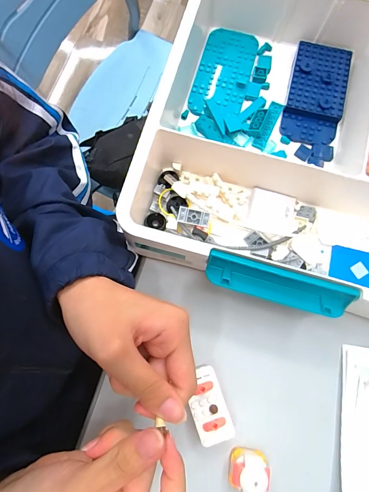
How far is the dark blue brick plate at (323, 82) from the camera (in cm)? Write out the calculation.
Edges: (328, 46), (314, 116)
Real span ≈ 8.3 cm
Apparent span = √((328 - 314)² + (116 - 46)²) = 71 px
Focal length ≈ 320 px
Distance = focal length × real span / apparent span = 320 × 8.3 / 71 = 37.4 cm
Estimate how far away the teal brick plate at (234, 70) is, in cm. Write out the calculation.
Edges: (225, 28), (199, 115)
Real span ≈ 10.9 cm
Apparent span = √((225 - 199)² + (115 - 28)²) = 91 px
Distance = focal length × real span / apparent span = 320 × 10.9 / 91 = 38.3 cm
